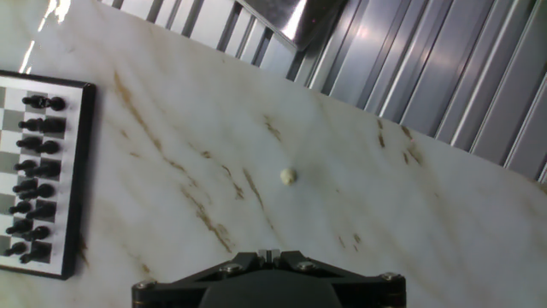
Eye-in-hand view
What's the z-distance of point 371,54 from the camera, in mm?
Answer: 407mm
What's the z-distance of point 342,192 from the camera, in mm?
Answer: 413mm
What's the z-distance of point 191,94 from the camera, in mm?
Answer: 415mm
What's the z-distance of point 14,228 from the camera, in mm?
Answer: 407mm
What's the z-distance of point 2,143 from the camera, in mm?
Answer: 409mm
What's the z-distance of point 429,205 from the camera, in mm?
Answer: 411mm
